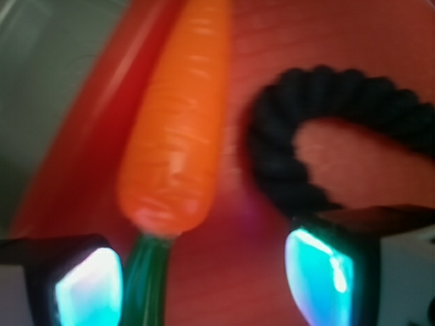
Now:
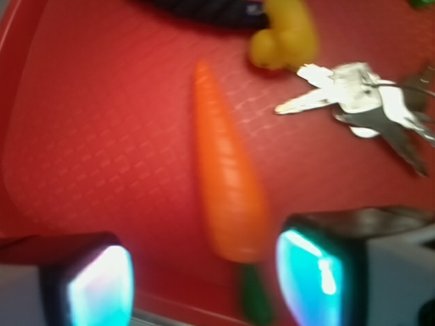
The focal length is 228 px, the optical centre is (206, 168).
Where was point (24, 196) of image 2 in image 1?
out of view
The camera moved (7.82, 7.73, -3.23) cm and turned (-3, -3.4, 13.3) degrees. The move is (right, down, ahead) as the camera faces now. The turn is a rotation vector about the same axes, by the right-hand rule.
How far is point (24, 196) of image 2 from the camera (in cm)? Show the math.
Same point in image 1: out of view, so can't triangulate
Estimated depth ~ 12.5 cm
